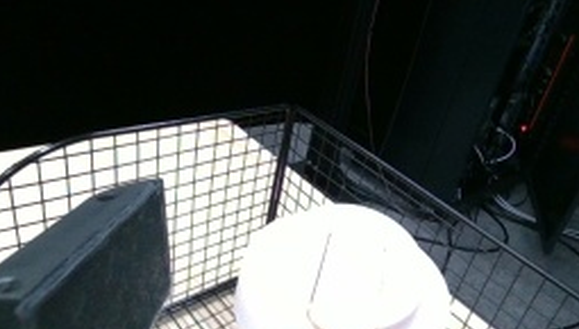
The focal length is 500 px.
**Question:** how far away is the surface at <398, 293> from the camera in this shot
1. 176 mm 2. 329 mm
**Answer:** 1

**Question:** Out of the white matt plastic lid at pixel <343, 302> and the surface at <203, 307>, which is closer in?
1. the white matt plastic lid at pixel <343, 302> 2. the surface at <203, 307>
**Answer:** 1

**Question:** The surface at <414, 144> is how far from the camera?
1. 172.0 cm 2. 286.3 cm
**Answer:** 1

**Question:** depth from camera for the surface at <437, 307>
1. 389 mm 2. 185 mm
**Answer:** 2

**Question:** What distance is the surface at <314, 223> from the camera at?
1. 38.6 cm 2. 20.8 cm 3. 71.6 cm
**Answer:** 2

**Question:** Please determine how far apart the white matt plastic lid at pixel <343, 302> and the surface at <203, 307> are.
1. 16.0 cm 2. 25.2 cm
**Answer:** 2

